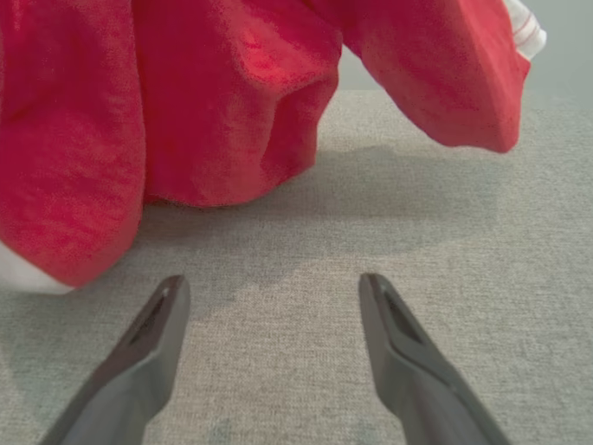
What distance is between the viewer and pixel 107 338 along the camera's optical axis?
6.44 inches

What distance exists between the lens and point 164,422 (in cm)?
14.0

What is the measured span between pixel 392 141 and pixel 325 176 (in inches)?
2.50

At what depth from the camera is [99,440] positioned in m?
0.060

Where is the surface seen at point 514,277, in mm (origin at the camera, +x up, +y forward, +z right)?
(-25, 197, 96)

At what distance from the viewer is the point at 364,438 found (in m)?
0.140

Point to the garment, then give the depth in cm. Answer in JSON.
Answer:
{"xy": [190, 73], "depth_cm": 15.1}

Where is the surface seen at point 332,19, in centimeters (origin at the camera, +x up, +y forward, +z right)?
(7.9, 17.4, 1.4)

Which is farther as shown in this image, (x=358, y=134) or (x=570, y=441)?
(x=358, y=134)

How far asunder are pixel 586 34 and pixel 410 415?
74.1 cm

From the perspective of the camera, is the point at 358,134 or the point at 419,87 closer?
the point at 419,87

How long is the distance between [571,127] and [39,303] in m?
0.347

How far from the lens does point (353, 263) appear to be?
7.83 inches

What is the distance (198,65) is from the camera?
5.86 inches

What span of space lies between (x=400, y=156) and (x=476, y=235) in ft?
0.257

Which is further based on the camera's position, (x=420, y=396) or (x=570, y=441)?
(x=570, y=441)

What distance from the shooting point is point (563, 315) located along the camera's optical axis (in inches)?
7.12

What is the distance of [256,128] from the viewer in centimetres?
16.9
